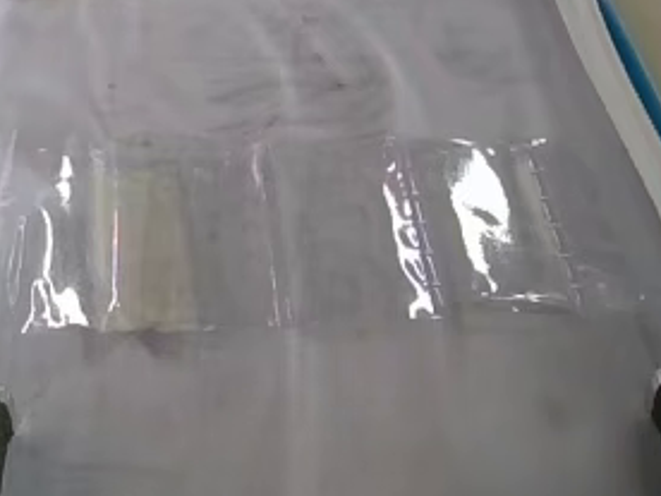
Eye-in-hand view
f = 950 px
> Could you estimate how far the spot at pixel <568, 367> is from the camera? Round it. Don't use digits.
Eleven centimetres
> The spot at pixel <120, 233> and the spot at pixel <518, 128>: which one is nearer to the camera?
The spot at pixel <120, 233>
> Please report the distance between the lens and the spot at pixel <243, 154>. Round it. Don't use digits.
Thirteen centimetres
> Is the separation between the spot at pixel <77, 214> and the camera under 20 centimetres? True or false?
True
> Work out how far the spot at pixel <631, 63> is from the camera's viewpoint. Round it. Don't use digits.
Sixteen centimetres
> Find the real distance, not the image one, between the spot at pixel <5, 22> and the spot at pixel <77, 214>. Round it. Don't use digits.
Four centimetres
